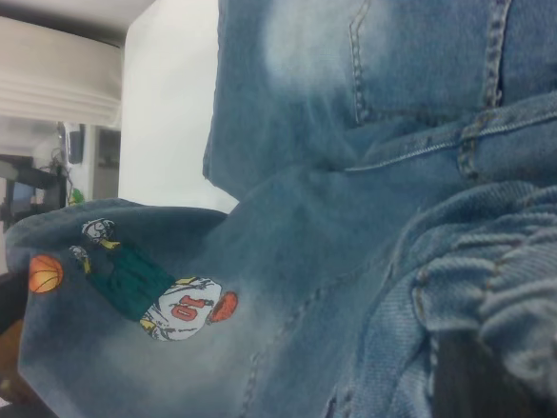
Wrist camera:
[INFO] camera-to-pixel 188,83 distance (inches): 27.6
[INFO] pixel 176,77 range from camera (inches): 29.2
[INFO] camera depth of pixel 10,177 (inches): 92.1
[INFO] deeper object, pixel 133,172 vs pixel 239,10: pixel 133,172
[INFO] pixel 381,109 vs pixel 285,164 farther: pixel 285,164
